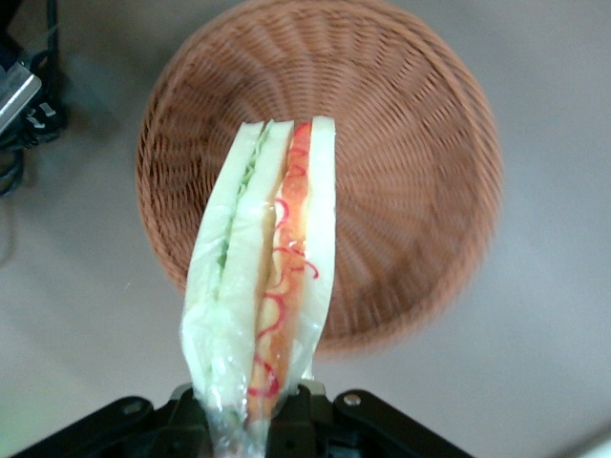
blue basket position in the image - Not found
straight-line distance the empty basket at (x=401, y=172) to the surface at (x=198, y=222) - 19 centimeters
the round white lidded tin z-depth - Not in this picture
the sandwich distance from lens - 12 centimeters
